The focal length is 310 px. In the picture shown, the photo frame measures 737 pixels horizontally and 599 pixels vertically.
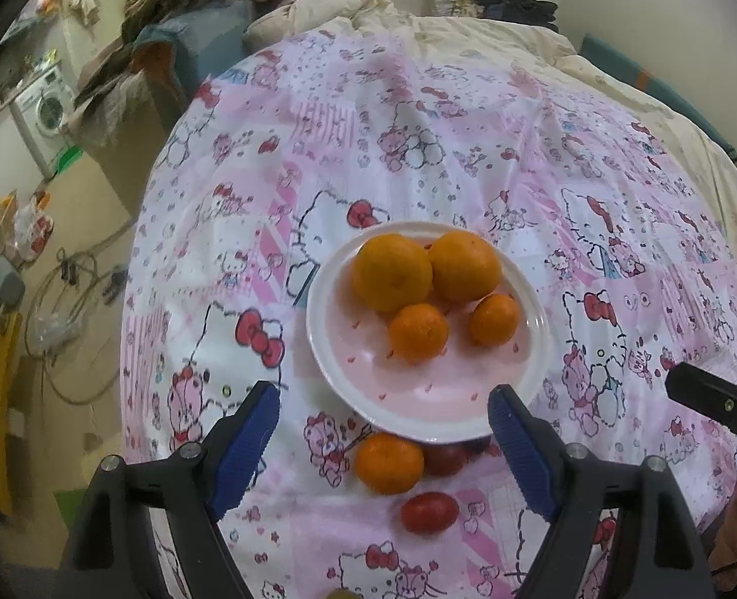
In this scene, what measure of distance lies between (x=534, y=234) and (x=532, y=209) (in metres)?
0.041

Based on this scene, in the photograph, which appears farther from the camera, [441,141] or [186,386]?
[441,141]

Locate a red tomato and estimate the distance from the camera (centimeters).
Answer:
(428, 511), 16.3 centimeters

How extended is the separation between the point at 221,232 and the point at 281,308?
95mm

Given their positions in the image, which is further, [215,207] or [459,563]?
[215,207]

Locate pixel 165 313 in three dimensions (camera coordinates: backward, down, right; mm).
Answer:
(-231, 11, -179)

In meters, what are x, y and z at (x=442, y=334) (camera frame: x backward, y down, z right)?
(-0.217, 0.025, 0.053)

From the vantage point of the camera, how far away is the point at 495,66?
573mm

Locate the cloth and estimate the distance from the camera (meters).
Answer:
(607, 193), 0.341 meters

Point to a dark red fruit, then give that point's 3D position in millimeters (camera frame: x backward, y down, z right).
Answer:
[443,458], at (-183, 105, 49)

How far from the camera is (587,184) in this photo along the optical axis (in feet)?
1.132

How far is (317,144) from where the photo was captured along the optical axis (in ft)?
1.117

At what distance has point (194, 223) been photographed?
0.281m

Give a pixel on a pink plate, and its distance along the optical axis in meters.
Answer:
(431, 414), 0.207 meters

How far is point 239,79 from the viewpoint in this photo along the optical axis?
0.326 meters

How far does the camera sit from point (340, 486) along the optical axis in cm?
18.4

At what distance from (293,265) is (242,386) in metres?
0.110

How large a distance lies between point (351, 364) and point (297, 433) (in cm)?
6.4

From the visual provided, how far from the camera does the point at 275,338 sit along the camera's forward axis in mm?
226

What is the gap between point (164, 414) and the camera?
7.49 inches

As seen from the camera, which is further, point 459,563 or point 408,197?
point 408,197

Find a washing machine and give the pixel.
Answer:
(45,112)

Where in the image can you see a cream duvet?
(481, 26)
